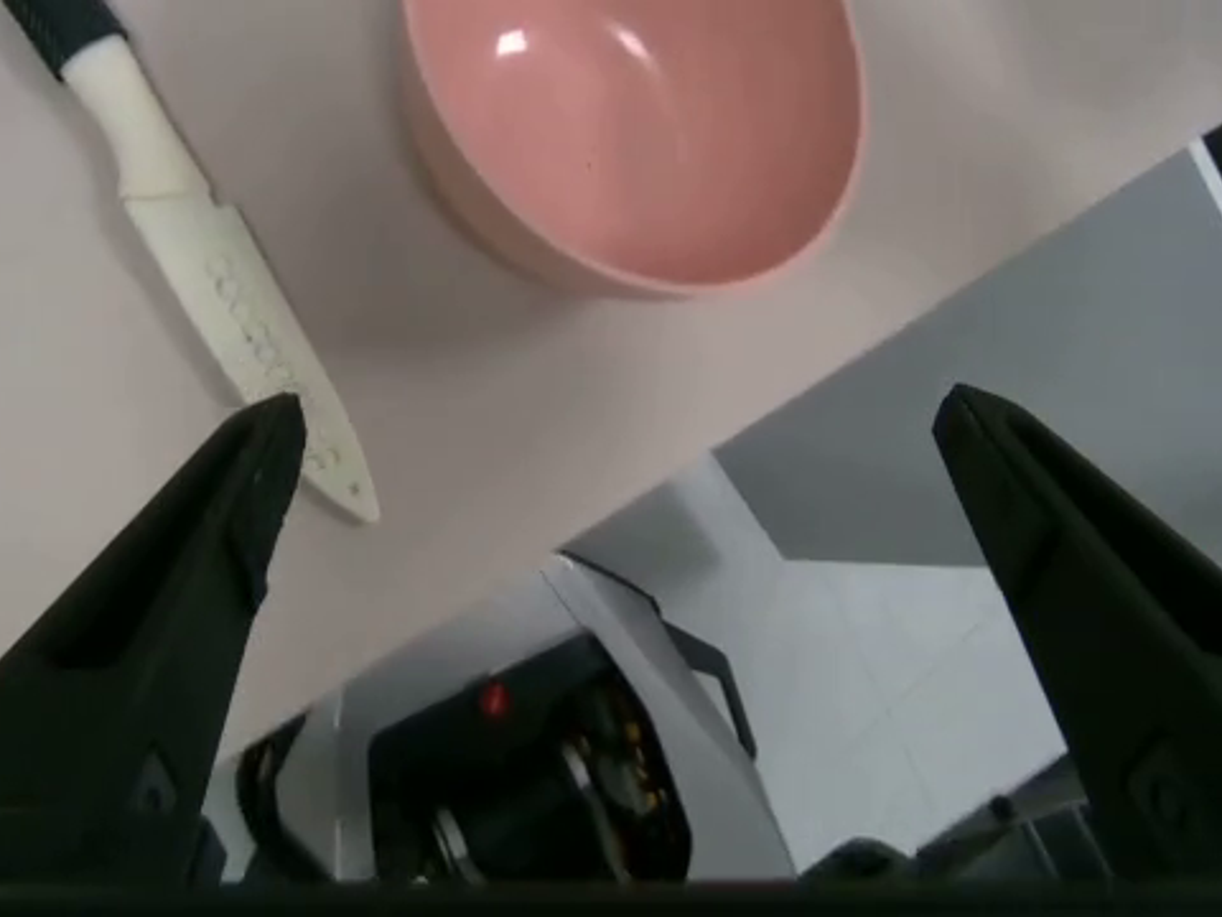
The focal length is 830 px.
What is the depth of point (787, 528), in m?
1.123
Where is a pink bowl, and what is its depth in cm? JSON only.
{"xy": [632, 115], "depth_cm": 29.2}
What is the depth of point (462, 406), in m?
0.270
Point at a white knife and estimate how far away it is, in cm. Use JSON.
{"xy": [215, 281], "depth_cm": 23.9}
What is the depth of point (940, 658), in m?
1.368
